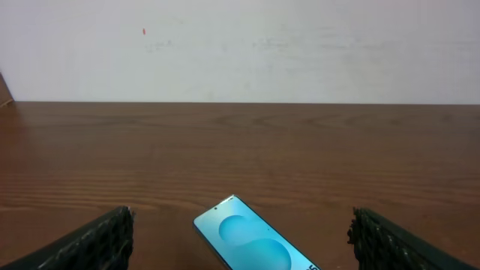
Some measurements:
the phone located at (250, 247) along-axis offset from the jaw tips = 111 millimetres.
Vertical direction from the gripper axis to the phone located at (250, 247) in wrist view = Down.
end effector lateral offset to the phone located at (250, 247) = 10 millimetres right.
